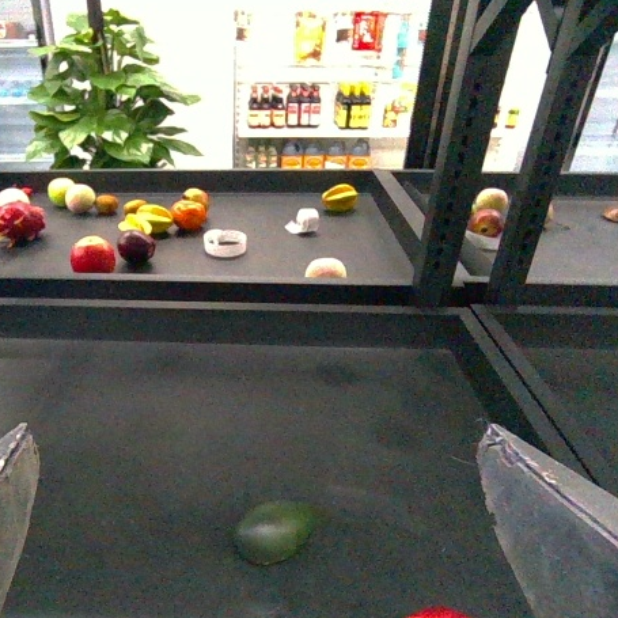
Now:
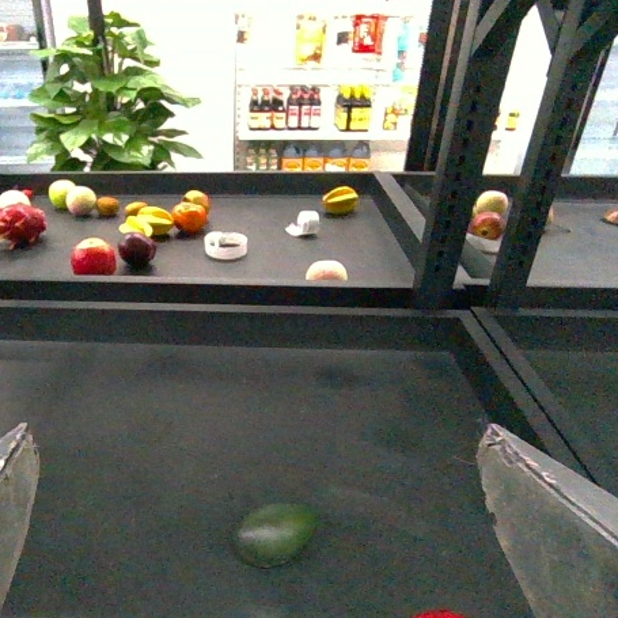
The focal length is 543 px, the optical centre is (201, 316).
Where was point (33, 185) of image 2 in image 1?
[32, 183]
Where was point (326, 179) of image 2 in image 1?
[326, 177]
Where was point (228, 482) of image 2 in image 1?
[228, 481]
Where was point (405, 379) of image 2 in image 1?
[404, 377]
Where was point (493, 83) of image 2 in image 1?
[492, 81]
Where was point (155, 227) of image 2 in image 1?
[154, 225]
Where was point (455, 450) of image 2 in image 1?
[455, 449]
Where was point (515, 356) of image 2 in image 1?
[514, 354]
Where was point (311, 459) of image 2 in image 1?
[311, 457]
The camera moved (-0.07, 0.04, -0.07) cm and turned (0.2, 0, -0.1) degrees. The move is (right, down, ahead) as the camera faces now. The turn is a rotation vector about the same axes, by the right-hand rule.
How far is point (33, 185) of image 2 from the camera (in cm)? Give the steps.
Match in image 1: (32, 183)
Lens distortion: small
Corrected for the turn = (32, 183) rotated by (-0.2, 0, 0.1) degrees = (32, 185)
Parallax in x = 32 - 33 = -1 px, too small to triangulate
Estimated depth ≈ 164.2 cm
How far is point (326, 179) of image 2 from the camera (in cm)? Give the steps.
Match in image 1: (326, 177)
Lens distortion: small
Corrected for the turn = (326, 177) rotated by (-0.2, 0, 0.1) degrees = (326, 179)
Parallax in x = 326 - 326 = 0 px, too small to triangulate
Estimated depth ≈ 158.0 cm
